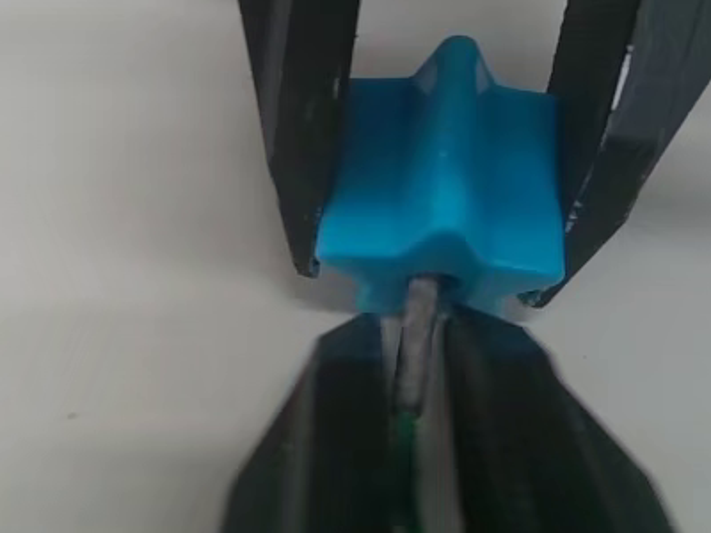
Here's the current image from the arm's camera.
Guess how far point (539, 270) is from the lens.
8.5 cm
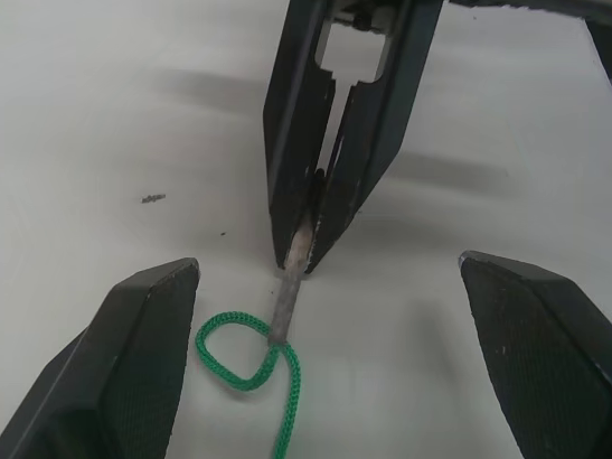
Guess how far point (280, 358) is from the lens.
10.6 cm
